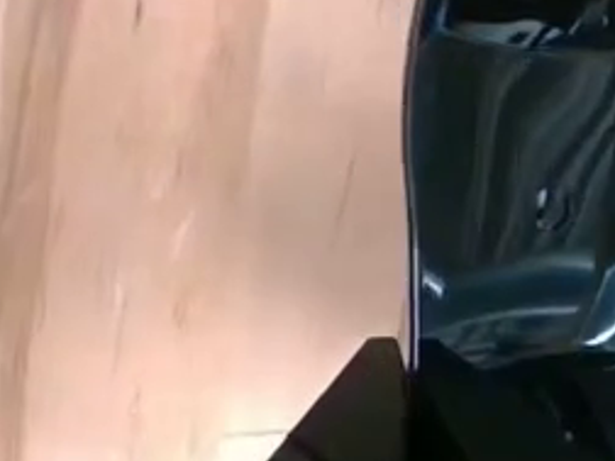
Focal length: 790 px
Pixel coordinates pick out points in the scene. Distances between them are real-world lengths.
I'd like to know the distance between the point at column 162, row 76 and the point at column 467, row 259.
About 6.1 centimetres.
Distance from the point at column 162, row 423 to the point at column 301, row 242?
About 4.2 centimetres.
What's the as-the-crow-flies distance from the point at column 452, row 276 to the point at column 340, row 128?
About 5.0 centimetres.
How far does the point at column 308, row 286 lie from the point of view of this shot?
About 15.5 centimetres.
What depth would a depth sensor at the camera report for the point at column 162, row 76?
About 13.7 centimetres.
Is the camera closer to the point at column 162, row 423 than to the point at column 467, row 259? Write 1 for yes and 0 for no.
0
